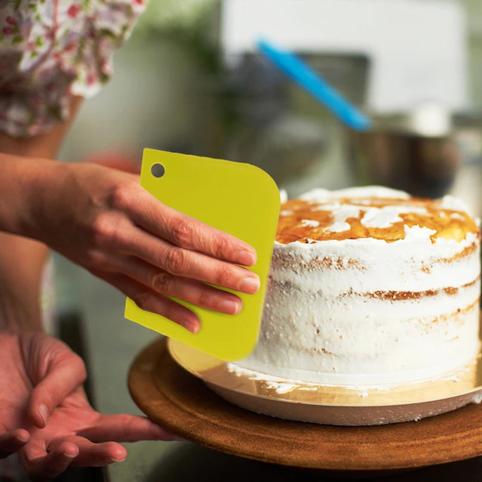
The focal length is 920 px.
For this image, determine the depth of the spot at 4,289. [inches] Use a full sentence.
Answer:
The depth of the spot at 4,289 is 34.0 inches.
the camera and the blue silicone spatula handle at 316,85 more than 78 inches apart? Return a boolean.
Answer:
false
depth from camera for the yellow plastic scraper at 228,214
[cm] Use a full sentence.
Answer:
Measured from the camera, the yellow plastic scraper at 228,214 is 57.4 centimeters away.
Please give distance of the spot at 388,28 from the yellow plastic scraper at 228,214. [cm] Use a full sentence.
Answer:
The direct distance between the spot at 388,28 and the yellow plastic scraper at 228,214 works out to 89.2 centimeters.
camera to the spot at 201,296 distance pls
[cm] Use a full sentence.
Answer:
From the lens, the spot at 201,296 is about 57.5 centimeters away.
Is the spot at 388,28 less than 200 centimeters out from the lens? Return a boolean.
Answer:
true
